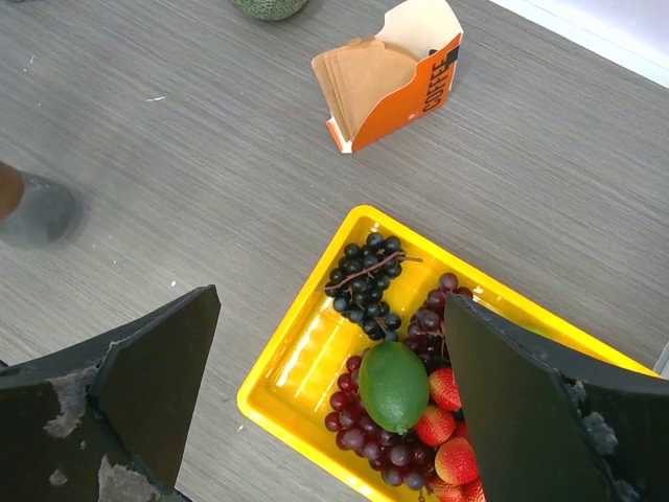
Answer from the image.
camera frame: the location of the green fruit at (393, 384) relative to the yellow tray at (289, 386), as left/right, up/down, forward/back distances? 10.4 centimeters to the right, then 3.7 centimeters up, then 10.7 centimeters back
gripper needs to line up with the orange pack — move left or right? Right
To be placed on the green fruit at (393, 384), does the orange pack have to go down or up in the frame? Down
